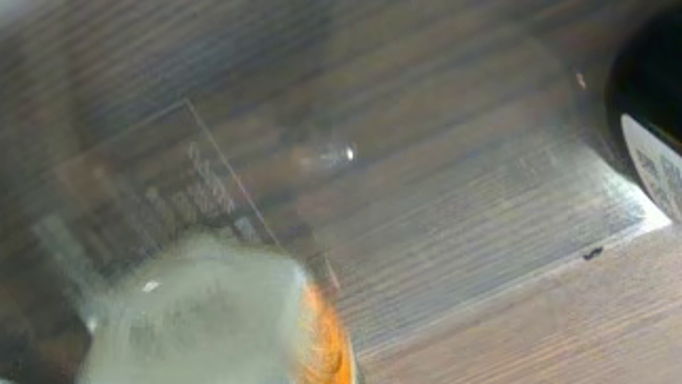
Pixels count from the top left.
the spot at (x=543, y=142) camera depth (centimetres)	14.8
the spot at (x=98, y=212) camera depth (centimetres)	13.6
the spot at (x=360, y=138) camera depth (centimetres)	14.0
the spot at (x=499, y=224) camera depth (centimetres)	15.6
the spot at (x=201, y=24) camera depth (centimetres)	12.3
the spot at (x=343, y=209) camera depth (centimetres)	14.7
